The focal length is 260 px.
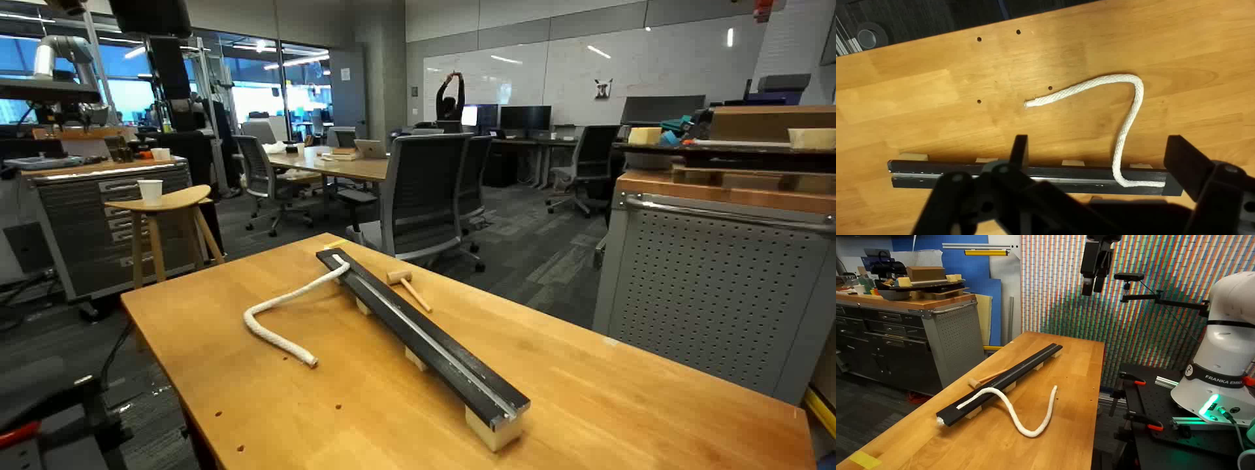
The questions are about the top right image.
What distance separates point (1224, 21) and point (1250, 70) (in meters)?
0.127

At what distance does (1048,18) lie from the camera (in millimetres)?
501

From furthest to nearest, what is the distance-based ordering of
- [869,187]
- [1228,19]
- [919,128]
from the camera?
1. [869,187]
2. [919,128]
3. [1228,19]

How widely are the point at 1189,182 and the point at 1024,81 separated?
1.472ft

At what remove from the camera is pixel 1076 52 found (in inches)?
20.71

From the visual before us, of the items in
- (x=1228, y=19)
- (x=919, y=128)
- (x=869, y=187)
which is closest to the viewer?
(x=1228, y=19)

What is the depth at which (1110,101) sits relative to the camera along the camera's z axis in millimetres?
567

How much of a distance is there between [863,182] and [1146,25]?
764mm

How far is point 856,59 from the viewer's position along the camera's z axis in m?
0.532

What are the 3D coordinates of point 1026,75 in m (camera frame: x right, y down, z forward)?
(-0.041, -0.090, 0.546)

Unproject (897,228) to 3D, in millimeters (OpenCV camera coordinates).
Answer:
(-409, 309, 719)

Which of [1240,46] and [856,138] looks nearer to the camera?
[1240,46]

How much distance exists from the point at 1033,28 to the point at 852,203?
2.157ft

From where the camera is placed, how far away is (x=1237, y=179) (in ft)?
0.353

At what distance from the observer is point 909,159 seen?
60.6cm

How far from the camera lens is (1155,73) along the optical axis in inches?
21.35

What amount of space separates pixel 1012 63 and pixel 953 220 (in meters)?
0.476

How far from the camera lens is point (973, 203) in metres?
0.110

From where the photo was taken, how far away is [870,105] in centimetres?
57.4

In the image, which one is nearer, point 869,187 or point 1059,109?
point 1059,109

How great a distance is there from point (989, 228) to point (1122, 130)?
17.85 inches

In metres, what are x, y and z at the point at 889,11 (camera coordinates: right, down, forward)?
(-0.750, -0.514, 1.252)
